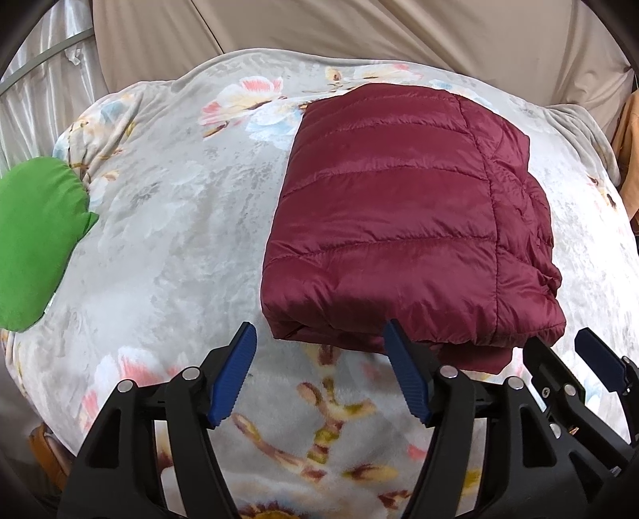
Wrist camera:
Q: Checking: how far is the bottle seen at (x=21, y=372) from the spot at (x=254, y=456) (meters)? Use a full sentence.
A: I don't see a bottle.
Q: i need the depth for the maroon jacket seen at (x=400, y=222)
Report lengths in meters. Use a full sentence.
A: The maroon jacket seen at (x=400, y=222) appears at a camera distance of 0.144 metres.
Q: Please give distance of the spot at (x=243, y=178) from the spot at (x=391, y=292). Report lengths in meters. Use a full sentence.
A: The 3D distance between the spot at (x=243, y=178) and the spot at (x=391, y=292) comes to 0.276 metres.
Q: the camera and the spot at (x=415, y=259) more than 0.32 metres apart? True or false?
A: false
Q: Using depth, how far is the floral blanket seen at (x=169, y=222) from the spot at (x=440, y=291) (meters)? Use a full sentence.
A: distance from the floral blanket seen at (x=169, y=222) to the spot at (x=440, y=291) is roughly 0.327 metres
